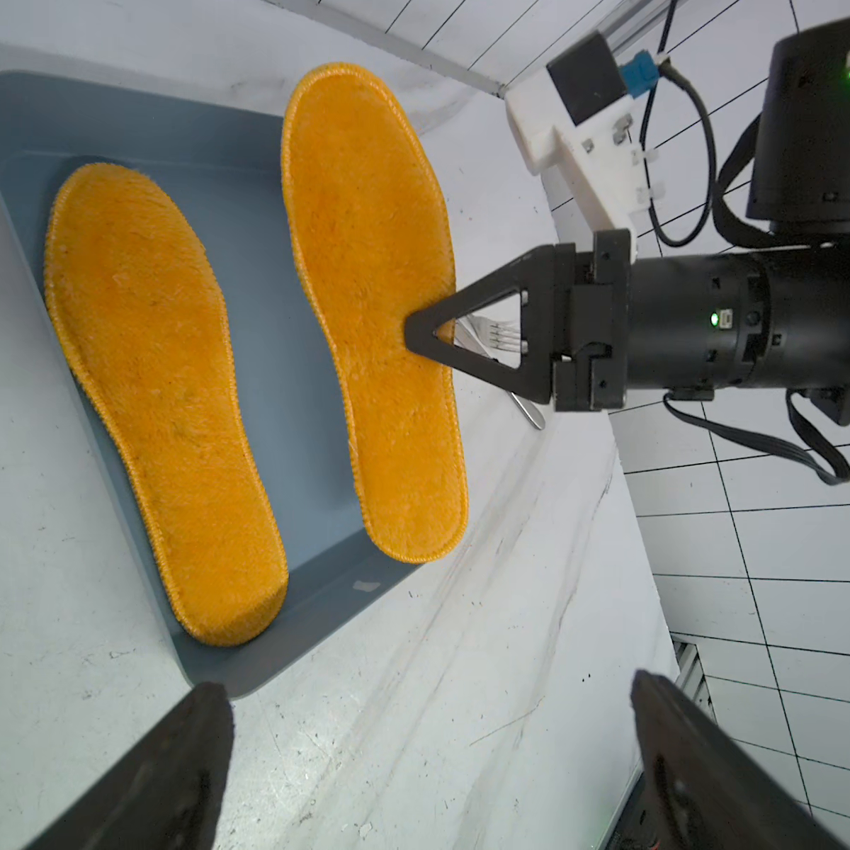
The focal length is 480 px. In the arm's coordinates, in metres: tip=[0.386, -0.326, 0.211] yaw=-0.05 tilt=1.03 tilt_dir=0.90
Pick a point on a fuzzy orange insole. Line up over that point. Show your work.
Fuzzy orange insole: pixel (134, 293)
Going straight down, the gripper lands at: (138, 632)
Gap right in the picture ~ -0.032 m
Gap up in the picture ~ 0.145 m
Picture right, in the arm's axes = (cos(yaw), sin(yaw)) = (cos(-0.05), sin(-0.05)) = (0.999, -0.050)
Picture up, in the arm's axes = (-sin(yaw), cos(yaw)) = (0.050, 0.999)
Move = gap right * picture right + gap up * picture up = -0.032 * (0.999, -0.050) + 0.145 * (0.050, 0.999) = (-0.025, 0.146) m
Goal = tip + move = (0.386, -0.326) + (-0.025, 0.146) = (0.361, -0.180) m
Length of the move = sqrt((-0.025)**2 + 0.146**2) = 0.148 m
Lined up already (within 0.02 m)? 0.148 >= 0.02, so no
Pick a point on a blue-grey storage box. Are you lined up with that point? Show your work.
Blue-grey storage box: pixel (53, 125)
Going straight down, the gripper lands at: (138, 632)
Gap right in the picture ~ -0.076 m
Gap up in the picture ~ 0.210 m
Picture right, in the arm's axes = (cos(yaw), sin(yaw)) = (cos(-0.05), sin(-0.05)) = (0.999, -0.050)
Picture up, in the arm's axes = (-sin(yaw), cos(yaw)) = (0.050, 0.999)
Move = gap right * picture right + gap up * picture up = -0.076 * (0.999, -0.050) + 0.210 * (0.050, 0.999) = (-0.065, 0.214) m
Goal = tip + move = (0.386, -0.326) + (-0.065, 0.214) = (0.321, -0.112) m
Length of the move = sqrt((-0.065)**2 + 0.214**2) = 0.224 m
Lined up (within 0.02 m)? 0.224 >= 0.02, so no
